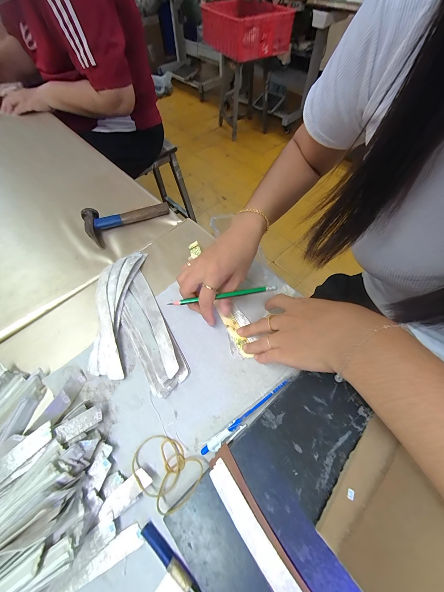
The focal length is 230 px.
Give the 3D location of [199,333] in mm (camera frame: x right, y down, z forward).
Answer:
(-32, 53, 321)

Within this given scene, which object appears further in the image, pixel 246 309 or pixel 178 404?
pixel 246 309

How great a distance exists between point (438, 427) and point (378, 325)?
0.067 meters

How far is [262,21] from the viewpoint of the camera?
52.81 inches

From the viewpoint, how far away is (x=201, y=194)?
157.9cm

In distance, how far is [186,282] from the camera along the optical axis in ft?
0.998

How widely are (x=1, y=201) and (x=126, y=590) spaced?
66.0 cm

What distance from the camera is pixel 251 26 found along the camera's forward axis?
4.455ft

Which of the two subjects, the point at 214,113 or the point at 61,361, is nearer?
the point at 61,361

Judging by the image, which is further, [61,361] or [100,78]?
[100,78]

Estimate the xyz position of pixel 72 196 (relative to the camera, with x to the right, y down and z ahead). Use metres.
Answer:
(-0.341, -0.226, 0.512)

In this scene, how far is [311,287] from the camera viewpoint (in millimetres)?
1212

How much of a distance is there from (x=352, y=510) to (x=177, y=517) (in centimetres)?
15.8

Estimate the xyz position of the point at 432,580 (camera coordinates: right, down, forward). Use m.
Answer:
(0.119, 0.161, 0.128)

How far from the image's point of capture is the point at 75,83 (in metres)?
0.634

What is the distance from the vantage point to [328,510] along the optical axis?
0.201 m

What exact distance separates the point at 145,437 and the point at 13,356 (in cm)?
21.8

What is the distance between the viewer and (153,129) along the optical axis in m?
0.844

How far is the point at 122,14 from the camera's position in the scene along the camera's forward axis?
1.882ft

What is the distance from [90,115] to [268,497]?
1.003 meters

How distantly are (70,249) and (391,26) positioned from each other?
0.479 metres

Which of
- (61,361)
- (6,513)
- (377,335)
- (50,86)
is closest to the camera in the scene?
(377,335)

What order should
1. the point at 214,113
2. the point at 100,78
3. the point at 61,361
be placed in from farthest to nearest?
the point at 214,113, the point at 100,78, the point at 61,361
